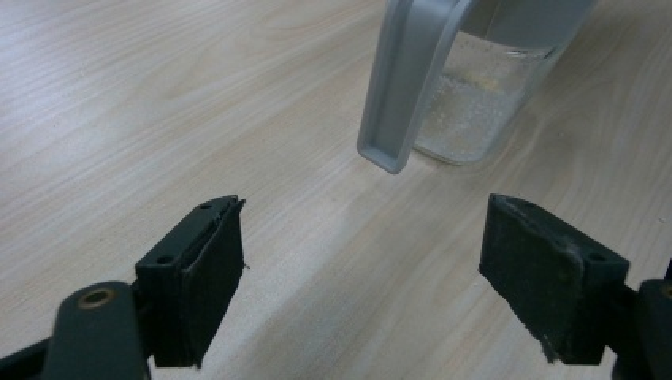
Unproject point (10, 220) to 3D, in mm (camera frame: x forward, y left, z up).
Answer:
(144, 138, -13)

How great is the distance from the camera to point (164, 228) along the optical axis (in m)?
0.15

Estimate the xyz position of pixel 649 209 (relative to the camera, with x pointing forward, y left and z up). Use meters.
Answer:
(0.169, -0.155, -0.010)

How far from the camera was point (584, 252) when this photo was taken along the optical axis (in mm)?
65

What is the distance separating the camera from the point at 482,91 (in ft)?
0.46

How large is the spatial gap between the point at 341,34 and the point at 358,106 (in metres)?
0.07

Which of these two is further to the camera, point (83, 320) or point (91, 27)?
point (91, 27)

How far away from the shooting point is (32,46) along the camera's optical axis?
0.686ft

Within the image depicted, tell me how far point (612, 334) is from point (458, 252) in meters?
0.09

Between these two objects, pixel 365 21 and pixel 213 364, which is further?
pixel 365 21

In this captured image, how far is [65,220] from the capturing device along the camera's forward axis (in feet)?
0.48

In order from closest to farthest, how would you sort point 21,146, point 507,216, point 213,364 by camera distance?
point 507,216 → point 213,364 → point 21,146

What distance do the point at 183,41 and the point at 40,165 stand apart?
0.11m

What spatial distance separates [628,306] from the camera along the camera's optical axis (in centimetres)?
6.2

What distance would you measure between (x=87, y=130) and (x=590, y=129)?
0.28 meters

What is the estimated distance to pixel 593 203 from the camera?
17.0 centimetres

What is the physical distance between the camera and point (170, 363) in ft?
0.22

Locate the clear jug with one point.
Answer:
[484, 95]
